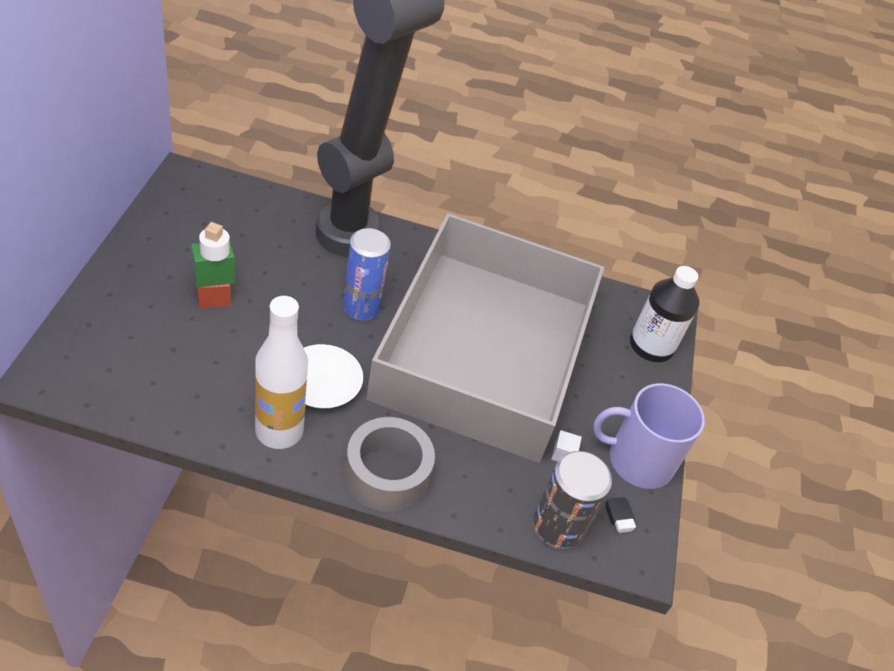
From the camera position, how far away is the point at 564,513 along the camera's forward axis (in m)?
1.073

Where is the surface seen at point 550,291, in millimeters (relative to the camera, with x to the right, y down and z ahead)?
(155, -67, 1410)

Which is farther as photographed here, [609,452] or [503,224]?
[503,224]

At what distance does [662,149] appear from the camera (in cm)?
314.8

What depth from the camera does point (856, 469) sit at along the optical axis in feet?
7.813

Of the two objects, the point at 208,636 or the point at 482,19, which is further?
the point at 482,19

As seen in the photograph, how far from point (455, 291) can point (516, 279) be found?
0.100 m

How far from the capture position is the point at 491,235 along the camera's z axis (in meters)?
1.371

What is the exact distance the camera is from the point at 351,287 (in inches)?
50.31

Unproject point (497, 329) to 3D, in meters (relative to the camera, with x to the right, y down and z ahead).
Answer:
(0.072, -0.009, 1.348)

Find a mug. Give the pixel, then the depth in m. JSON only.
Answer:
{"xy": [647, 448], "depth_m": 1.156}

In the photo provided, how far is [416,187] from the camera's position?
282.4 centimetres

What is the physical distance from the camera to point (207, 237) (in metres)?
1.210

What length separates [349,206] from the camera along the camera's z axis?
134.5cm

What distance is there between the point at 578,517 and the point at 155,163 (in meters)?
0.851

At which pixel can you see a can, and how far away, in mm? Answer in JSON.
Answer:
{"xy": [366, 273], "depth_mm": 1247}

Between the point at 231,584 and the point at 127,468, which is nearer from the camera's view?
the point at 127,468

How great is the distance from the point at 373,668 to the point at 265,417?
93.1 cm

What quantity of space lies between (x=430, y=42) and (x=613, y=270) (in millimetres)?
1189
